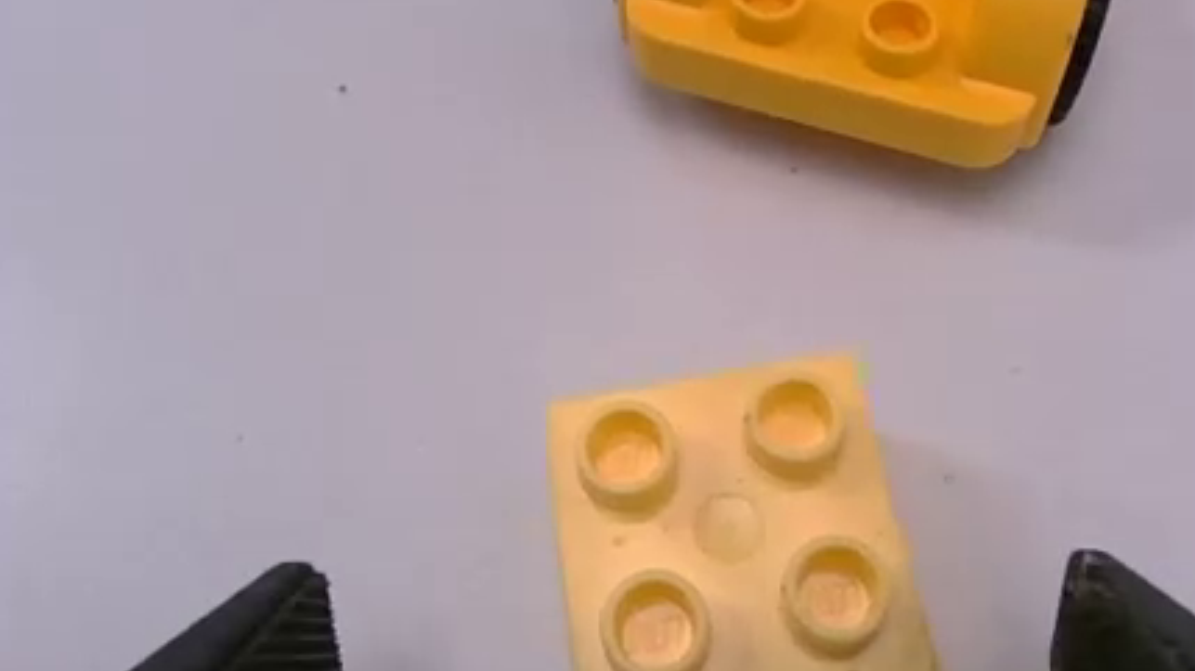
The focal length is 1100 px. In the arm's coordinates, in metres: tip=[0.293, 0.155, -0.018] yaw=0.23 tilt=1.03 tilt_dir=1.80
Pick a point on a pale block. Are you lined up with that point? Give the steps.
Pale block: pixel (733, 524)
Going straight down, the gripper lands at: (690, 619)
Offset right in the picture ≈ 0.004 m
Offset up in the picture ≈ 0.008 m
Picture right, in the arm's axes = (cos(yaw), sin(yaw)) = (cos(0.23), sin(0.23)) = (0.974, 0.228)
Picture up, in the arm's axes = (-sin(yaw), cos(yaw)) = (-0.228, 0.974)
Move = offset right × picture right + offset up × picture up = 0.004 × (0.974, 0.228) + 0.008 × (-0.228, 0.974) = (0.002, 0.009) m
Target = tip + move = (0.293, 0.155) + (0.002, 0.009) = (0.295, 0.164) m
Length of the move = √(0.002² + 0.009²) = 0.009 m
Lined up (within 0.02 m)? 0.009 < 0.02, so yes
